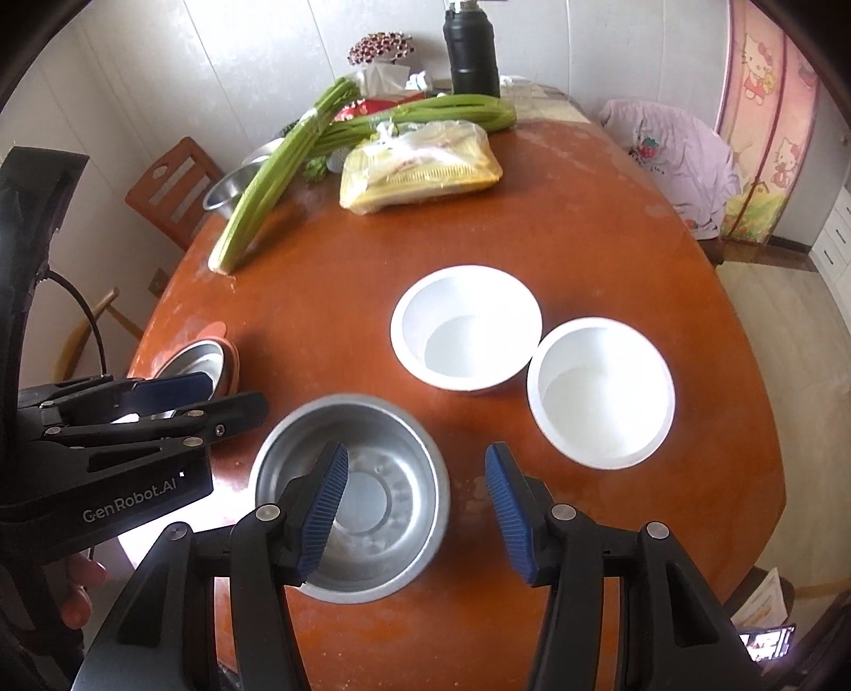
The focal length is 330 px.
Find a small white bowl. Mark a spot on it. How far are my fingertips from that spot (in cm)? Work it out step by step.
Where the fingertips would meet: pixel (422, 454), depth ≈ 12.9 cm
Small white bowl: pixel (465, 327), depth ≈ 28.4 cm
Forward = object depth - fingertip depth = 28.4 - 12.9 = 15.5 cm
Right of the fingertips ≈ 3.9 cm
Down from the fingertips ≈ -6.8 cm
Straight-line distance = sqrt(forward^2 + right^2 + down^2) = sqrt(15.5^2 + 3.9^2 + (-6.8)^2) = 17.4 cm
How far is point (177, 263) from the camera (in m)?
1.09
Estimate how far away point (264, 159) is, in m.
0.48
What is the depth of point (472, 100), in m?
0.45
